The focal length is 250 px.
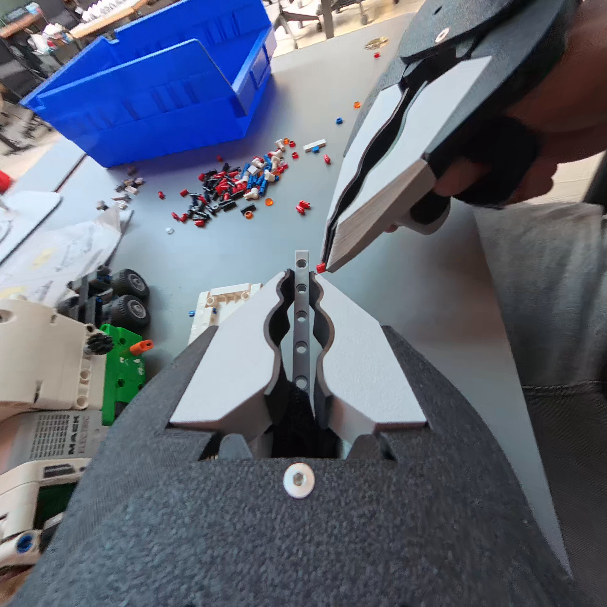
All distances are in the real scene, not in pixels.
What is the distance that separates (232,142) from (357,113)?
166 millimetres

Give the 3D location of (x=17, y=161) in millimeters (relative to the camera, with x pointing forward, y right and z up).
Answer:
(3158, -3550, 1758)

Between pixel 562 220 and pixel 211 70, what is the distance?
1.435ft

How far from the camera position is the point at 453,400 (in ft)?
0.228

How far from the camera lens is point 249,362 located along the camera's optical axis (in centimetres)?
8.1

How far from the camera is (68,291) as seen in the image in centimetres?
26.4

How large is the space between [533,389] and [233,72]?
2.036ft

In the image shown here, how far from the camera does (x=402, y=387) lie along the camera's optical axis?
7.3 cm

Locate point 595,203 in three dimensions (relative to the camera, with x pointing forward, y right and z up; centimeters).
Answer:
(37.5, 43.0, 14.7)

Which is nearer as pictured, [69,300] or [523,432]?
[523,432]

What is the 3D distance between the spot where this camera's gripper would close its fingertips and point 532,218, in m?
0.339

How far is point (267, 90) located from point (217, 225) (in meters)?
0.278

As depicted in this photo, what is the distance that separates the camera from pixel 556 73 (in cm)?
10.5

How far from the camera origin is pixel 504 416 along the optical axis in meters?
0.129

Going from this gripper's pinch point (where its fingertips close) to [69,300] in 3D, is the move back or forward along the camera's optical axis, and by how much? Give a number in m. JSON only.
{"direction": "forward", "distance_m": 0.073}

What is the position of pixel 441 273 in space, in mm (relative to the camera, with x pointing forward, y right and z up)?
(175, 95, 20)

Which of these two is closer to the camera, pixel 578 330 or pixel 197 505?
pixel 197 505

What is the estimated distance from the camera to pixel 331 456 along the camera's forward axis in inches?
4.26

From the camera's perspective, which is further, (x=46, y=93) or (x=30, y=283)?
(x=46, y=93)

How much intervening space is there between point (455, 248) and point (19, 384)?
10.13 inches

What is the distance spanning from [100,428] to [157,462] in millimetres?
119

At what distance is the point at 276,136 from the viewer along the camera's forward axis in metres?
0.322

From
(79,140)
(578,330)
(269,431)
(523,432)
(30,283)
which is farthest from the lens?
(79,140)

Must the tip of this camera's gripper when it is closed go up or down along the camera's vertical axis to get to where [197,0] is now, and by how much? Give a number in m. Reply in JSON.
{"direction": "up", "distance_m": 0.422}

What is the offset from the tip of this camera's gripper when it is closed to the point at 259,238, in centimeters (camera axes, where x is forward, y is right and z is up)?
(8.8, -4.1, 4.7)

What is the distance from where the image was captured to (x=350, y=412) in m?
0.067

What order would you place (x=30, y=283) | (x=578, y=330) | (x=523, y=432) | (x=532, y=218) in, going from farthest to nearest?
1. (x=532, y=218)
2. (x=30, y=283)
3. (x=578, y=330)
4. (x=523, y=432)
